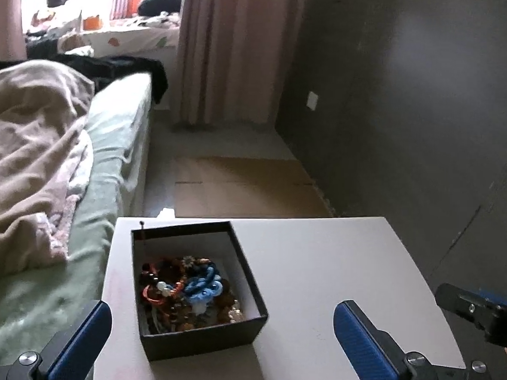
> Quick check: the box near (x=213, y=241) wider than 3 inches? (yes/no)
yes
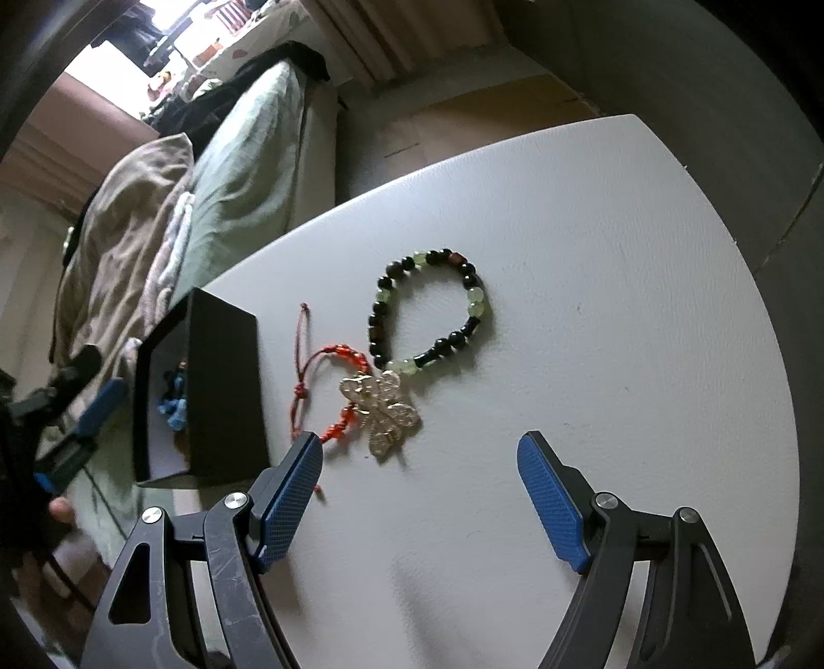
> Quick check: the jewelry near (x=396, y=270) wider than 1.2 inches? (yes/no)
yes
